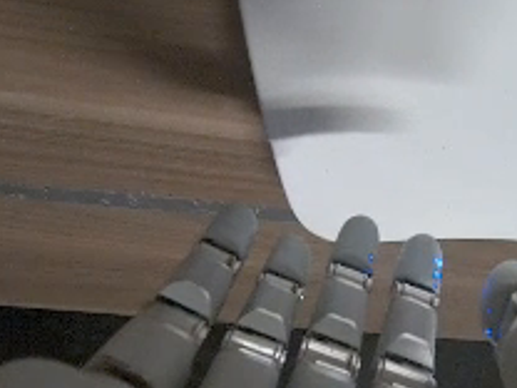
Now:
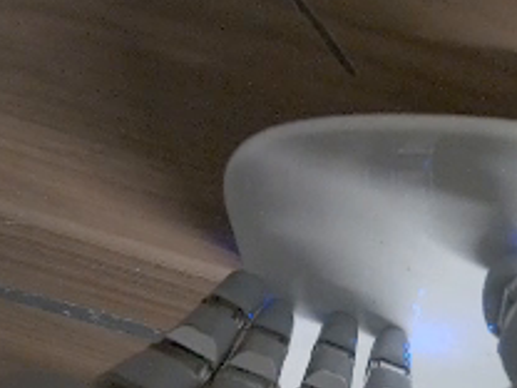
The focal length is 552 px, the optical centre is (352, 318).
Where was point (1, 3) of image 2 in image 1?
out of view
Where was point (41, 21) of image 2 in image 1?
out of view
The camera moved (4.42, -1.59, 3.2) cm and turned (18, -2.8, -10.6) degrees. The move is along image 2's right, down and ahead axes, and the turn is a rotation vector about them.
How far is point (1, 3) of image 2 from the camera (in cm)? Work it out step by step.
Same point in image 1: out of view, so can't triangulate
Depth ≈ 11.3 cm
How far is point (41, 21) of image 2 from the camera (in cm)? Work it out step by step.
Same point in image 1: out of view, so can't triangulate
Depth ≈ 11.4 cm
